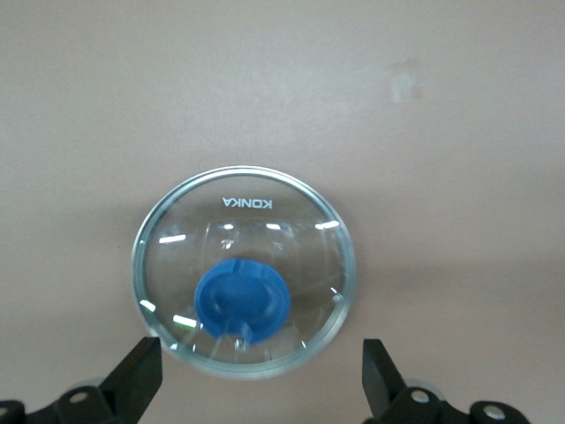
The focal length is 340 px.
How far are you from the lid? Measure from the fingertips.
about 104 millimetres
